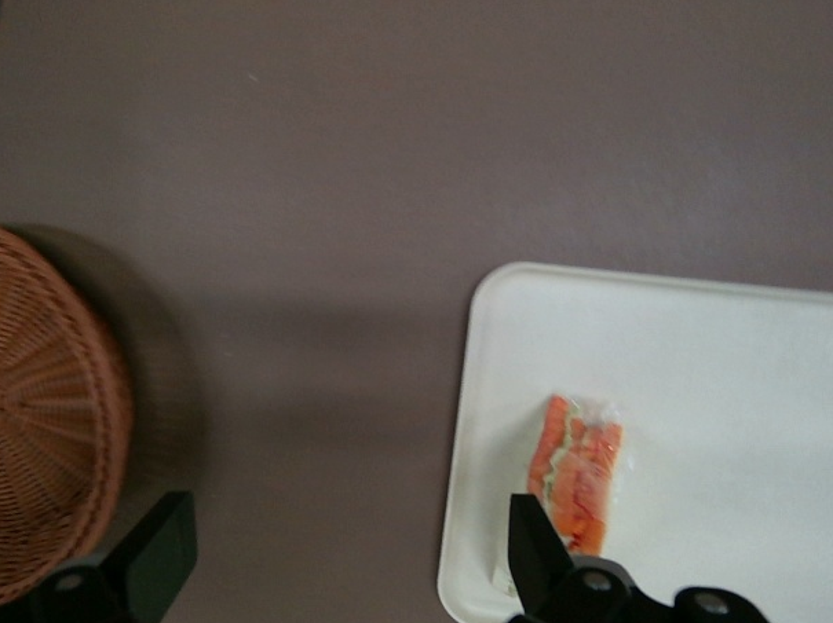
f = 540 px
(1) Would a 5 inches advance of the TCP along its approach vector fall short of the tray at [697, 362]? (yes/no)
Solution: yes
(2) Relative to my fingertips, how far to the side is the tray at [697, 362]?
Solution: About 8.3 inches to the right, I think.
